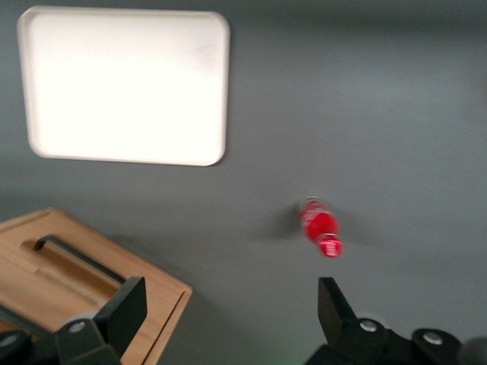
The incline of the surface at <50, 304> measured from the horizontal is 86°.
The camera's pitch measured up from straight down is 12°.
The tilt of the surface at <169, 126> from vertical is 89°.
